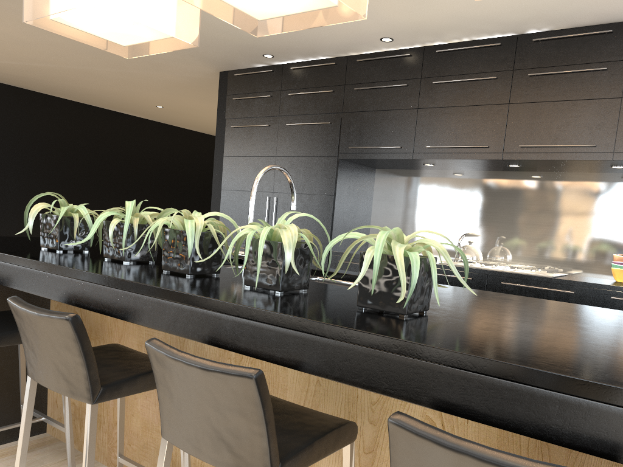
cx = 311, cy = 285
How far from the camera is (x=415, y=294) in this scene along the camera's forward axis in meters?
1.32

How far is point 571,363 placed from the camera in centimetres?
96

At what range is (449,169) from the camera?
4.81 meters

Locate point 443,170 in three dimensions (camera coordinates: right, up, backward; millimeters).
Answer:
(1209, 1045, -4906)

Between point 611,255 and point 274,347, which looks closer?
point 274,347

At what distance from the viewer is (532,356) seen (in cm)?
100

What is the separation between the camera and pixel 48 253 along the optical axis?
210 cm

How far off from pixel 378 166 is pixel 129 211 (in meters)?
3.49

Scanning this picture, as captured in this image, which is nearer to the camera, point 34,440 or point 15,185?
point 34,440

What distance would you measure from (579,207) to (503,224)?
60 cm

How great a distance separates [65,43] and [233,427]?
509 cm

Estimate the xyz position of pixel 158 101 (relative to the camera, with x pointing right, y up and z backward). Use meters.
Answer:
(-2.12, 2.53, -7.43)

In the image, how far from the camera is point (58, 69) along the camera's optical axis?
6087 millimetres

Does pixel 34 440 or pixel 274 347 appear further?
pixel 34 440

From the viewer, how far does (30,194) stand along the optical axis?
756 cm

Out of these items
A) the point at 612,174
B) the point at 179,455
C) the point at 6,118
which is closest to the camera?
the point at 179,455

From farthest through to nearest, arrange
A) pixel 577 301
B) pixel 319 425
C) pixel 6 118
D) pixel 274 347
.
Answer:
pixel 6 118 → pixel 577 301 → pixel 319 425 → pixel 274 347

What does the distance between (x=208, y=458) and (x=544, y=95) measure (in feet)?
11.6

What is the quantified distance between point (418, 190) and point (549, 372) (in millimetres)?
4343

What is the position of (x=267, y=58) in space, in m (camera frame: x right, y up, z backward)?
(-0.40, 2.09, -4.95)

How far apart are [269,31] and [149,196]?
7424mm

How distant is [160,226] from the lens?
172 centimetres

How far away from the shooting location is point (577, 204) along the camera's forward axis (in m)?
4.28
